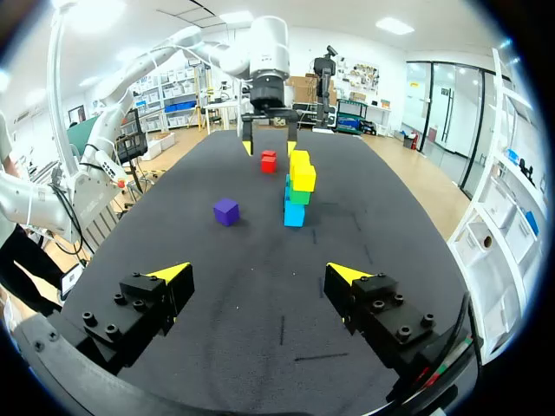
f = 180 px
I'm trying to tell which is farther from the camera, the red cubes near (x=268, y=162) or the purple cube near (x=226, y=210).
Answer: the red cubes
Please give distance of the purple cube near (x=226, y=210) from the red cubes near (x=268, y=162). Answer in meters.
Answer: approx. 0.195 m
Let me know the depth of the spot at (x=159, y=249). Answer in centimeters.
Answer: approx. 24.9 cm
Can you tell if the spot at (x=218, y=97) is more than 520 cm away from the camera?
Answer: nope
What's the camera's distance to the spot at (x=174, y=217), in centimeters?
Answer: approx. 31.0 cm
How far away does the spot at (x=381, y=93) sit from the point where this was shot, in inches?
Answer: approx. 138.9 in
